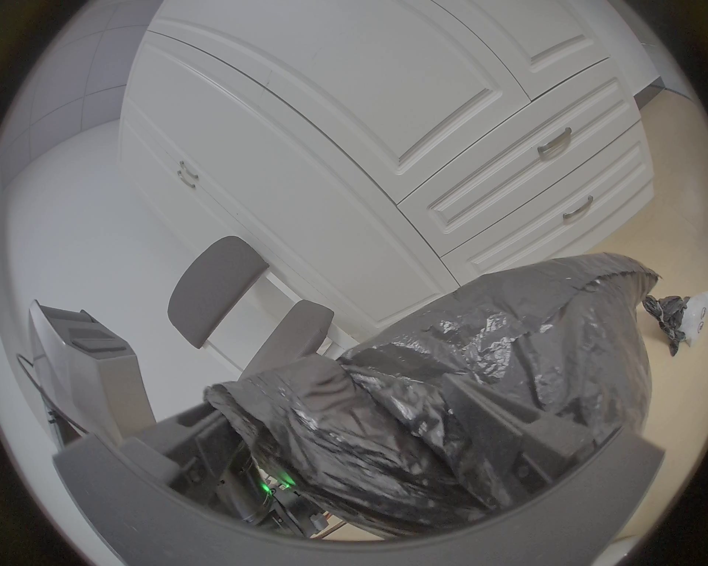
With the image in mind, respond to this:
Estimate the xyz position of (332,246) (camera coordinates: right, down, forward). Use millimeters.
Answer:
(-60, -111, 551)

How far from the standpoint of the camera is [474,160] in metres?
0.32

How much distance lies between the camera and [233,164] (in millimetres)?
445

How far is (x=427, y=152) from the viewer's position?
0.34m

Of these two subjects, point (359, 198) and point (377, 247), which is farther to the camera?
point (377, 247)

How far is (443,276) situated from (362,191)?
1.072 feet

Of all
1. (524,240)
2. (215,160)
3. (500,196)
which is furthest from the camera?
(215,160)

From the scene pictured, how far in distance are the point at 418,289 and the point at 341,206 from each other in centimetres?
33.6

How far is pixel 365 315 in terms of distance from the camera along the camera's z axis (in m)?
0.71

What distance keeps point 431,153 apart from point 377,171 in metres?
0.13

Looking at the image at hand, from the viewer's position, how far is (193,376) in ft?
2.10

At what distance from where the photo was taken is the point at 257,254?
59.6 cm

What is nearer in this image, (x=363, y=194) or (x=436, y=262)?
(x=363, y=194)

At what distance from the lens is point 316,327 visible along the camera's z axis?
0.30 m

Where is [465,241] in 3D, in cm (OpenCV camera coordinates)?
(28.9, -10.8, 43.9)

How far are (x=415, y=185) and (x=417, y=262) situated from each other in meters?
0.21

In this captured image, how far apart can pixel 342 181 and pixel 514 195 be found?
1.352 feet

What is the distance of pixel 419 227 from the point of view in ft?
1.48

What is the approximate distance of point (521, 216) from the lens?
0.35m

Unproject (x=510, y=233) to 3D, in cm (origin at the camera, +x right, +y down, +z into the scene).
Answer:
(39.8, -12.8, 38.7)

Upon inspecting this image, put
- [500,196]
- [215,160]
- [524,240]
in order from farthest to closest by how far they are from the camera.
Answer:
[215,160] → [524,240] → [500,196]

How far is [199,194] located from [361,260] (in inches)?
25.15

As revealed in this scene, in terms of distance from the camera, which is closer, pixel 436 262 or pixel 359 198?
pixel 359 198
